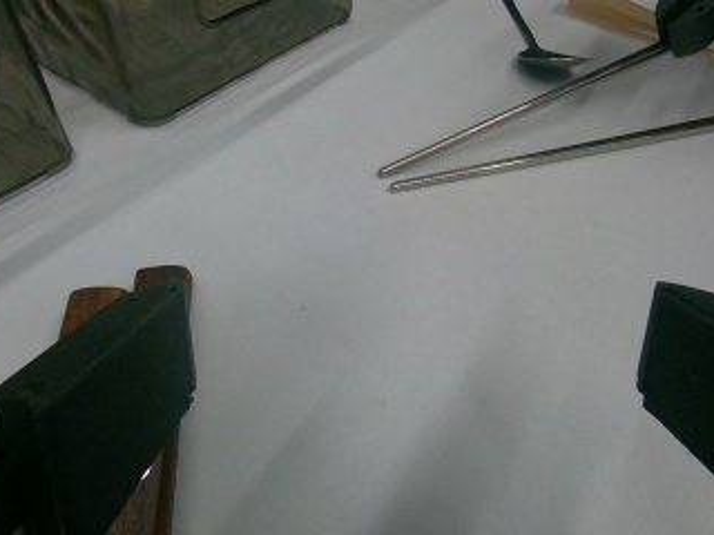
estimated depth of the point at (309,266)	6.6 inches
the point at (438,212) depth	7.5 inches
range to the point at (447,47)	10.8 inches
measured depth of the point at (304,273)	6.5 inches
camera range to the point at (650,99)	10.4 inches
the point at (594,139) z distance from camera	9.2 inches
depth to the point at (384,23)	11.2 inches
